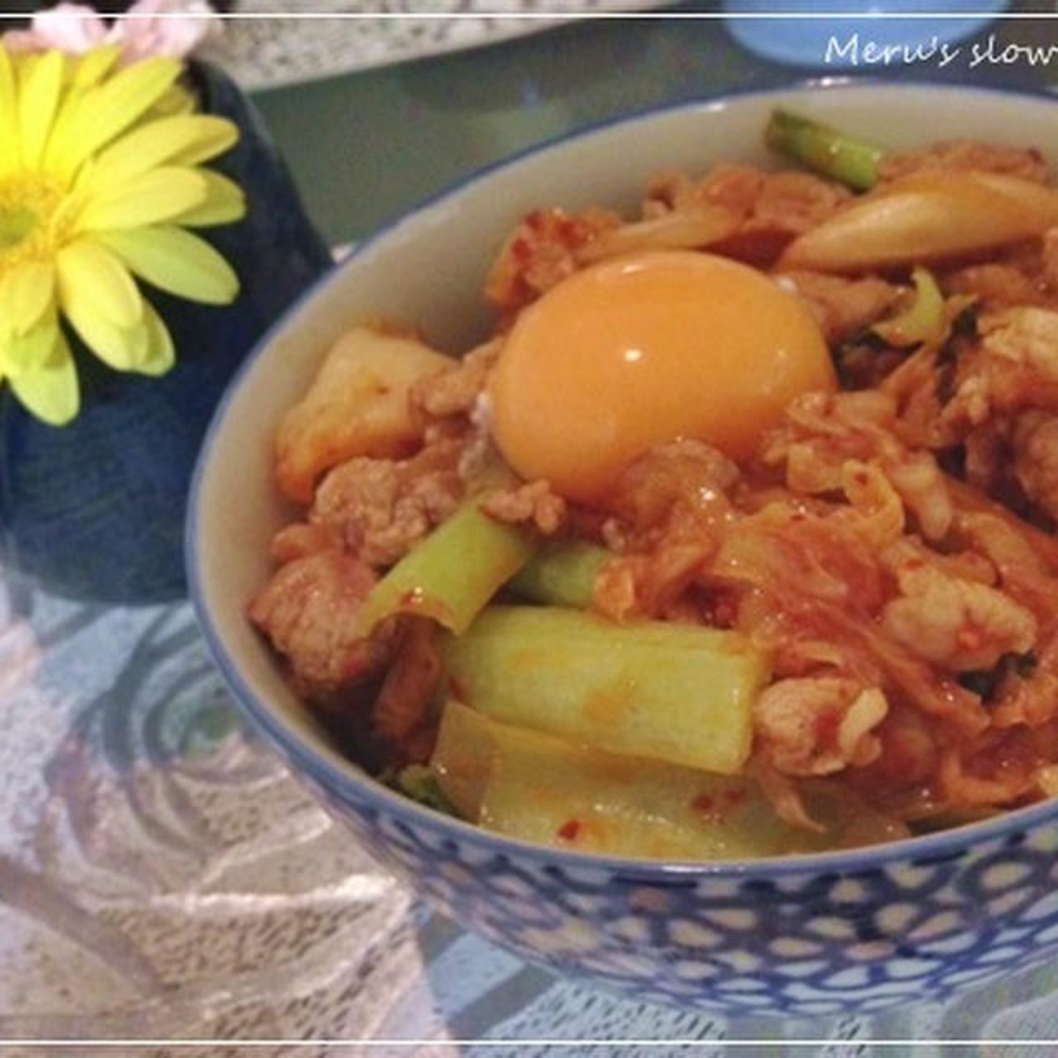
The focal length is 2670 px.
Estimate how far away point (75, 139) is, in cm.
38.0
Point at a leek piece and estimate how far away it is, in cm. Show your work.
Pixel: (625, 800)
Opposite edges: (430, 764), (900, 837)
Size in pixels = sqrt((900 - 430)**2 + (837 - 764)**2) = 476 px
True size ~ 5.3 cm
Distance from the camera = focal length * true size / size in pixels = 2670 * 5.3 / 476 = 29.7 cm
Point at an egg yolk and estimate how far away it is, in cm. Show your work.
Pixel: (648, 367)
Opposite edges: (493, 414), (814, 321)
Size in pixels = sqrt((814 - 493)**2 + (414 - 321)**2) = 334 px
True size ~ 4.0 cm
Distance from the camera = focal length * true size / size in pixels = 2670 * 4.0 / 334 = 32.0 cm
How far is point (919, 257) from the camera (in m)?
0.337
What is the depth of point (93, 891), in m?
0.362
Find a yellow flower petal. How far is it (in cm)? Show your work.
Pixel: (161, 147)
Opposite edges: (85, 171), (233, 124)
Size in pixels = sqrt((233 - 85)**2 + (171 - 124)**2) = 155 px
True size ~ 2.2 cm
Distance from the camera = focal length * true size / size in pixels = 2670 * 2.2 / 155 = 37.9 cm
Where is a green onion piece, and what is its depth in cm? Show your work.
Pixel: (610, 683)
Opposite edges: (442, 650), (749, 710)
Size in pixels = sqrt((749 - 442)**2 + (710 - 650)**2) = 313 px
True size ~ 3.5 cm
Distance from the camera = focal length * true size / size in pixels = 2670 * 3.5 / 313 = 29.9 cm
